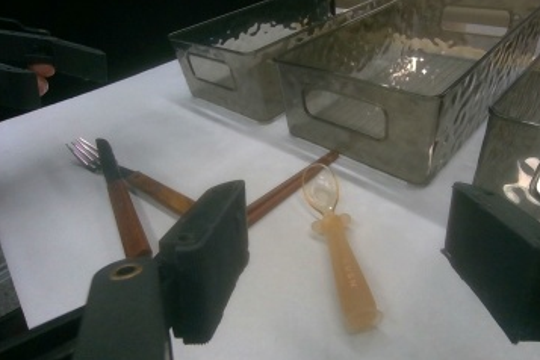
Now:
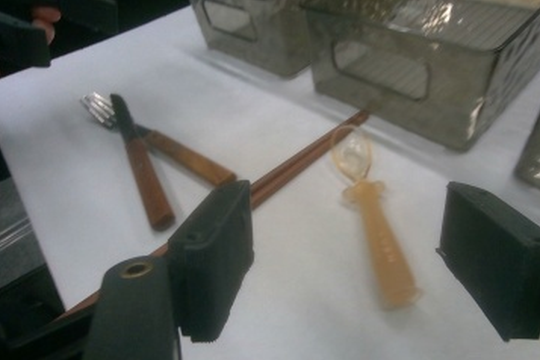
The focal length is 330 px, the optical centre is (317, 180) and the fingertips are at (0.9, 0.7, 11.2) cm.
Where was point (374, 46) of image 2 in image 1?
[340, 94]
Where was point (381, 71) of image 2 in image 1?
[348, 116]
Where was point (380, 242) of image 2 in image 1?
[344, 269]
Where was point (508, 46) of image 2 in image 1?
[451, 92]
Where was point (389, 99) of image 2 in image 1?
[356, 140]
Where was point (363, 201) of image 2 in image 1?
[330, 233]
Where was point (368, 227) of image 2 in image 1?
[334, 256]
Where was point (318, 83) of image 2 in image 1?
[292, 127]
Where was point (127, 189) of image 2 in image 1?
[107, 228]
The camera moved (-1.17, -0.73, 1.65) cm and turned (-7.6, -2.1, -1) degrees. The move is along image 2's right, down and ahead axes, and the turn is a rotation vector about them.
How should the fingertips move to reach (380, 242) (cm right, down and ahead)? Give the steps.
Same point in image 1: (344, 269)
Lens distortion: small
Corrected for the turn = (344, 269) rotated by (7.6, 2.1, 1) degrees = (354, 224)
Disparity in x = 354 - 380 = -26 px
Pixels from centre = 354 - 317 = 37 px
Depth = (focal length * move right - pixels from centre * move ahead) / disparity = (330 * (-1.17) - 37 * 1.65) / (-26) = (-386.1 - 61.05) / (-26) = -447.15 / (-26) = 17.2 cm
Right of the camera = (x - centre x) * depth / focal length = (380 - 317) * 17.2 / 330 = 3.3 cm
Down from the camera = (y - centre y) * depth / focal length = (242 - 180) * 17.2 / 330 = 3.2 cm
From the fingertips = (right, down, depth) - fingertips = (3.3, 3.2, 17.2) - (0.9, 0.7, 11.2) = (2.4, 2.5, 6.0) cm
Between the fingers? no
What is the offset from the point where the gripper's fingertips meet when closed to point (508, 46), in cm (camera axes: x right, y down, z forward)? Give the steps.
Same point in image 1: (451, 92)
Lens distortion: small
Corrected for the turn = (451, 92) rotated by (7.6, 2.1, 1) degrees = (474, 44)
Disparity in x = 474 - 508 = -34 px
Pixels from centre = 474 - 317 = 157 px
Depth = (focal length * move right - pixels from centre * move ahead) / disparity = (330 * (-1.17) - 157 * 1.65) / (-34) = (-386.1 - 259.05) / (-34) = -645.15 / (-34) = 19.0 cm
Right of the camera ~ 11.2 cm
Down from the camera ~ -7.8 cm
From the fingertips = (right, down, depth) - fingertips = (11.2, -7.8, 19.0) - (0.9, 0.7, 11.2) = (10.3, -8.5, 7.8) cm
Between the fingers? no
